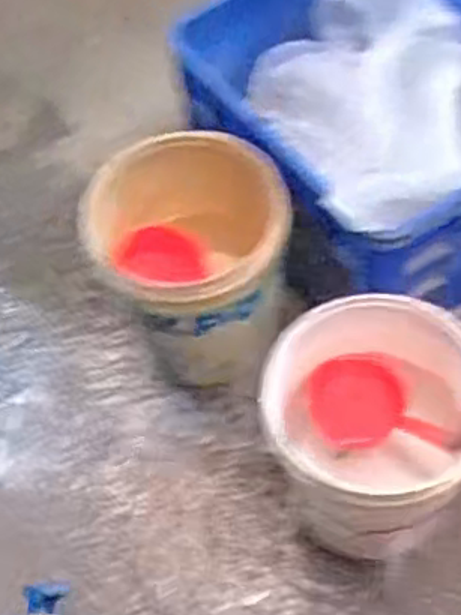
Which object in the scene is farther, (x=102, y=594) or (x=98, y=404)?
(x=98, y=404)

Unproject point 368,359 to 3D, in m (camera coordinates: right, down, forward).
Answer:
(0.199, 0.075, 1.245)

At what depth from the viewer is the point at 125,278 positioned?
1.26 metres

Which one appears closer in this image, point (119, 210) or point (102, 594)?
point (102, 594)

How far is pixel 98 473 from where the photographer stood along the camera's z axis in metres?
1.48

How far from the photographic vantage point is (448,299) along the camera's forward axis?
155.1 cm

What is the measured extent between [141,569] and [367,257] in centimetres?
60.7

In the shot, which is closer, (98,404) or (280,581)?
(280,581)

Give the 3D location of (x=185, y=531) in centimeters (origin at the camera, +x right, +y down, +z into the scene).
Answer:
(-7.3, 36.5, 139.9)

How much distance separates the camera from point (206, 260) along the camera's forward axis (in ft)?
5.04

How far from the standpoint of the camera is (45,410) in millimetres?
1549

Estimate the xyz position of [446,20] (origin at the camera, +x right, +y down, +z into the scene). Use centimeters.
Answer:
(33.8, -44.8, 137.2)

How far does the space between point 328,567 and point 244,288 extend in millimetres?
453

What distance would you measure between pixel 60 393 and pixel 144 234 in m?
0.34

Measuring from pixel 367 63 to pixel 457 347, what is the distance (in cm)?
52.0

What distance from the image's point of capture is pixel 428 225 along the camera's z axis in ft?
4.26

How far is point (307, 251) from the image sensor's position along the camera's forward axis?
4.514 ft

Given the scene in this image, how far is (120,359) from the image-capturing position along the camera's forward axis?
1577 millimetres

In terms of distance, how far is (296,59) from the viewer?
1.54 meters

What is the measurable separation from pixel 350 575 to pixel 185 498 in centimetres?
30.1

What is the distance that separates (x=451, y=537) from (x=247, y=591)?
32.9 centimetres
